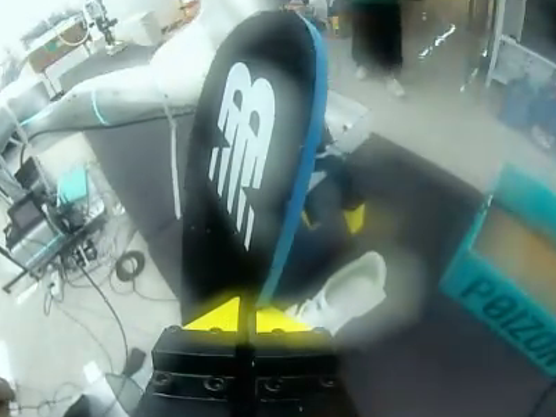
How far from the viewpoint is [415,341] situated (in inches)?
19.02

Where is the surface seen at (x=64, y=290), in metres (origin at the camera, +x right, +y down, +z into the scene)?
(-1.390, 0.568, 1.505)

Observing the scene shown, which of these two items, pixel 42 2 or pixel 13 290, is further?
pixel 42 2

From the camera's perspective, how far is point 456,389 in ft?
1.322

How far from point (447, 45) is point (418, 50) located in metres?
0.544

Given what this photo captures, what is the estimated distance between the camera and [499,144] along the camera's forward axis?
5.756 feet

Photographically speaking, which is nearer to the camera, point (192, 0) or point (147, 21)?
point (147, 21)

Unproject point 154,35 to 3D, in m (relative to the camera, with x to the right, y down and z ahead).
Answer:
(-1.915, -2.751, 3.757)

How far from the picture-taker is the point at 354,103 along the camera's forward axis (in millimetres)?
775

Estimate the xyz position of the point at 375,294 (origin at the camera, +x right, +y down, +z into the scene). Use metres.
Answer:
(0.184, 0.162, 0.514)

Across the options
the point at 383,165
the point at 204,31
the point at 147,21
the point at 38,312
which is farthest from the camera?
the point at 147,21

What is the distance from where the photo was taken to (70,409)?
0.667m

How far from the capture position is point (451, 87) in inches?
87.72

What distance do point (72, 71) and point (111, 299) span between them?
2.014m

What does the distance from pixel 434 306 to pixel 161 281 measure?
1374 millimetres

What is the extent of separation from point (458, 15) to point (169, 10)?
479.8cm

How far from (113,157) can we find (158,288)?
802mm

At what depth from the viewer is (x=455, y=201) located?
64.6 centimetres

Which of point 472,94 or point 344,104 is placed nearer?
point 344,104

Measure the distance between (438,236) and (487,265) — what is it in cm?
21.5

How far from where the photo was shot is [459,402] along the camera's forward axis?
38.6cm

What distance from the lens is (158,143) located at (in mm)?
957

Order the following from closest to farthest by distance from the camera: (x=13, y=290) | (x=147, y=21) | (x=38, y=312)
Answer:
1. (x=38, y=312)
2. (x=13, y=290)
3. (x=147, y=21)
